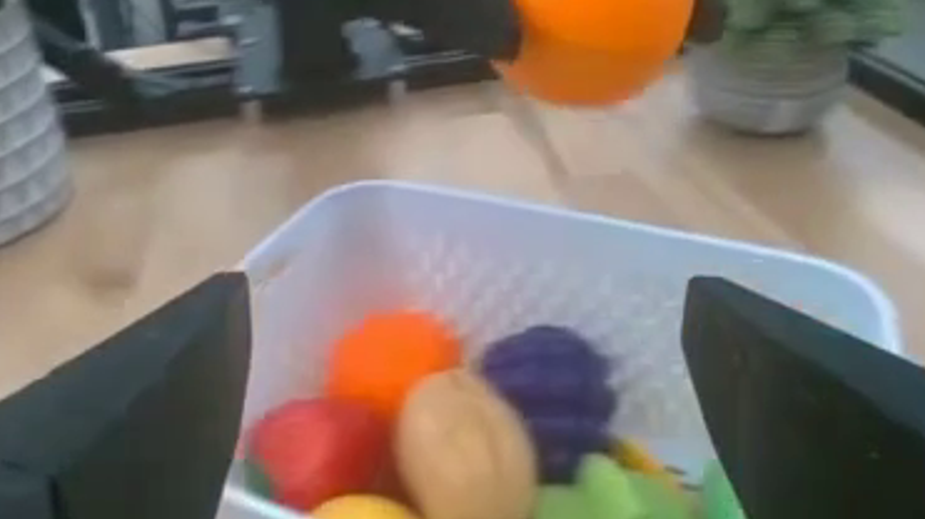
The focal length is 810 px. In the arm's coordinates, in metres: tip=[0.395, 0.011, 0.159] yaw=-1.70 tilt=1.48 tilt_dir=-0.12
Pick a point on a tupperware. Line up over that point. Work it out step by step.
Tupperware: pixel (357, 250)
Spot straight below the gripper: below the picture
Offset right in the picture ≈ -0.038 m
Offset up in the picture ≈ 0.189 m
Picture right, in the arm's axes = (cos(yaw), sin(yaw)) = (cos(-1.70), sin(-1.70)) = (-0.129, -0.992)
Picture up, in the arm's axes = (-sin(yaw), cos(yaw)) = (0.992, -0.129)
Move = offset right × picture right + offset up × picture up = -0.038 × (-0.129, -0.992) + 0.189 × (0.992, -0.129) = (0.192, 0.013) m
Goal = tip + move = (0.395, 0.011) + (0.192, 0.013) = (0.587, 0.024) m
Distance to move = √(0.192² + 0.013²) = 0.192 m
Already lined up (within 0.02 m)? 0.192 ≥ 0.02, so no
